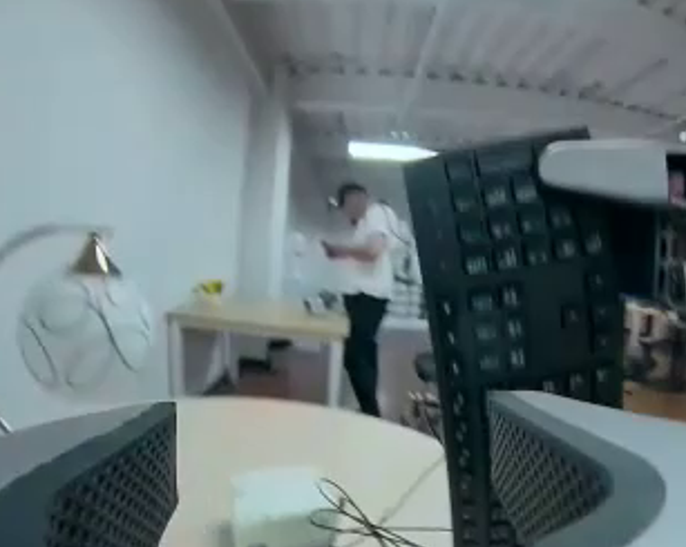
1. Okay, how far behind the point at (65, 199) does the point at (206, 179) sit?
1.20 m
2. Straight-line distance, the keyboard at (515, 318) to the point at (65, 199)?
1.34 m
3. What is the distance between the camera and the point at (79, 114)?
0.93 m
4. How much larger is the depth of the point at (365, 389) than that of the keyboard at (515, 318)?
2.08 m
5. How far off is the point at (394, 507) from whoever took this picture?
0.50 m
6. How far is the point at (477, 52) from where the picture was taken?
2.69 m
